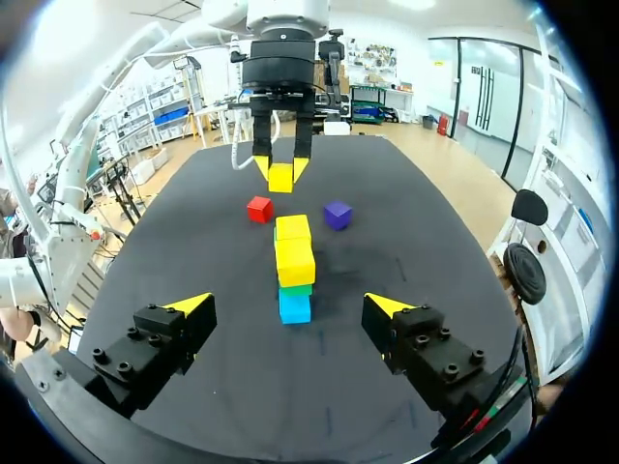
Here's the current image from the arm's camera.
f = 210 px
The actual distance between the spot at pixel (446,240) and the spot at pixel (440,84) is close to 533.8 cm.
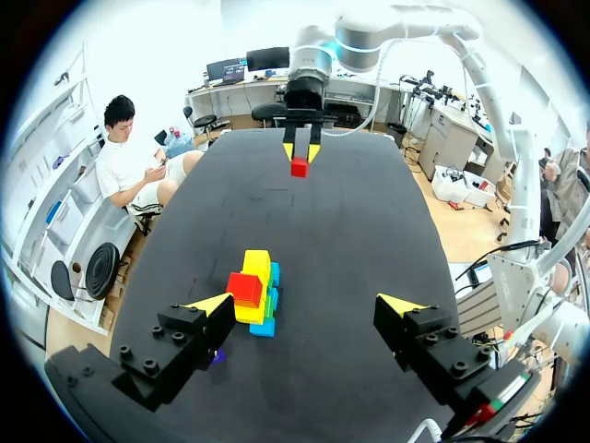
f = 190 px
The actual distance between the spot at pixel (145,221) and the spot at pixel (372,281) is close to 160.5 cm.
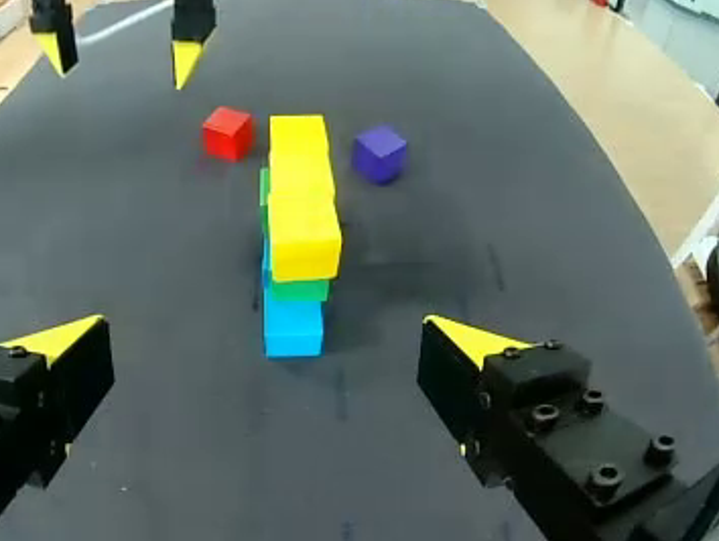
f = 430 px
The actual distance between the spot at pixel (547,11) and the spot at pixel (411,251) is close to 357.0 cm.
